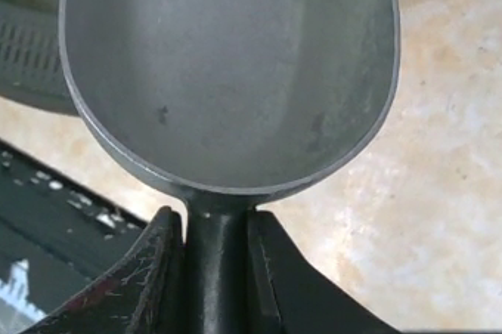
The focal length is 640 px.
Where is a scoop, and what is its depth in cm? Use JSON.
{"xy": [232, 34], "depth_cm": 17.0}
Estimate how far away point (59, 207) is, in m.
0.56
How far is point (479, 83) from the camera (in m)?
0.42
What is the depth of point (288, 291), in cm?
9.3
